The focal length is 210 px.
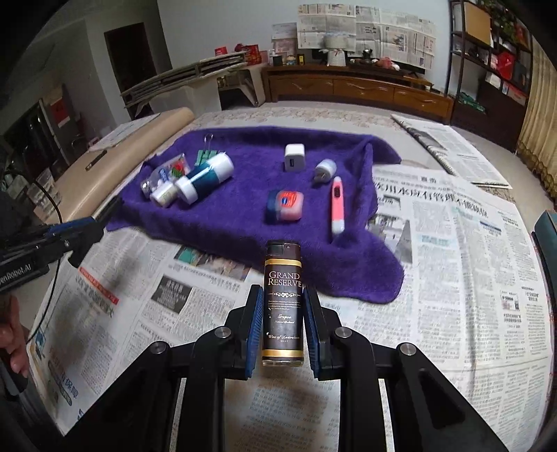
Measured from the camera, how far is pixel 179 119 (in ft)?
1.555

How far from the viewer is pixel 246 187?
259 mm

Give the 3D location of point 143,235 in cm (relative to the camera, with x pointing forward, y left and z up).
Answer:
(23.5, 17.9, 0.3)

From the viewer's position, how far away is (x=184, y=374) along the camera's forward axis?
6.2 centimetres

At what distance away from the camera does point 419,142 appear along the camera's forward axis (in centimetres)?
32.3

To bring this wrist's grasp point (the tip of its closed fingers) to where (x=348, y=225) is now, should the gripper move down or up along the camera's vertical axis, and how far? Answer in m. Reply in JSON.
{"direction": "up", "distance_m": 0.047}

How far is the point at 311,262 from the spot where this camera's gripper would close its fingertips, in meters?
0.039

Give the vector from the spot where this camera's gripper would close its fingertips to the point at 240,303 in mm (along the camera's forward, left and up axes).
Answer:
(41, 36, -18)

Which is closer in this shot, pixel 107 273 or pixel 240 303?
pixel 240 303

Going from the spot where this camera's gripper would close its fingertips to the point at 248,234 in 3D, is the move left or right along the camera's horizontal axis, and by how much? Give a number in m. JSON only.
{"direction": "left", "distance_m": 0.028}

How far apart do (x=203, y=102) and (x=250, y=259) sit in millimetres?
1583

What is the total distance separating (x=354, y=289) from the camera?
6.36 inches

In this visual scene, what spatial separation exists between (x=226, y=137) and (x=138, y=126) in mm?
391

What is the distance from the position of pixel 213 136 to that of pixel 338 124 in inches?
9.59

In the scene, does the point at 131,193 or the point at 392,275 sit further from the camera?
the point at 131,193

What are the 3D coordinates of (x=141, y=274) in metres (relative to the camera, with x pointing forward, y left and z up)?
(0.197, 0.156, -0.041)

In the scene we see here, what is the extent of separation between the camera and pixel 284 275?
12.2 centimetres

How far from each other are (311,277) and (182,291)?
119 millimetres

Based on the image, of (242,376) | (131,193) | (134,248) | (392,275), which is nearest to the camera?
(242,376)

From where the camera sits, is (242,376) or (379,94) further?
(379,94)

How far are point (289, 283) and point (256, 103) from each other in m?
2.119

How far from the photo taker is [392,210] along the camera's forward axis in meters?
0.218

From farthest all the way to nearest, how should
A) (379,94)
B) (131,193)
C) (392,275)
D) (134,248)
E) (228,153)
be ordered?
(379,94)
(228,153)
(131,193)
(134,248)
(392,275)

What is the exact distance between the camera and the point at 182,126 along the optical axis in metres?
0.486

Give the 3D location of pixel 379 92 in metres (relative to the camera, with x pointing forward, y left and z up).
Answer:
(1.425, -0.851, 1.278)

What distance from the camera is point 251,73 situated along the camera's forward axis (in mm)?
1516

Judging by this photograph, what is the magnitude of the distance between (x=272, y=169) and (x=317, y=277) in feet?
0.570
